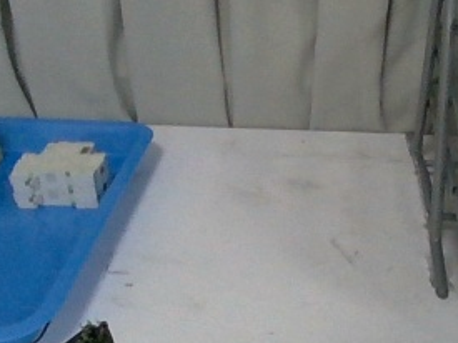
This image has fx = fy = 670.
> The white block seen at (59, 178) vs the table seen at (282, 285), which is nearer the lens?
Looks like the table.
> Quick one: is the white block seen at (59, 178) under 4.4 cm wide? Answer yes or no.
No
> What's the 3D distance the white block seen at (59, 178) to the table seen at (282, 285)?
Approximately 239 mm.
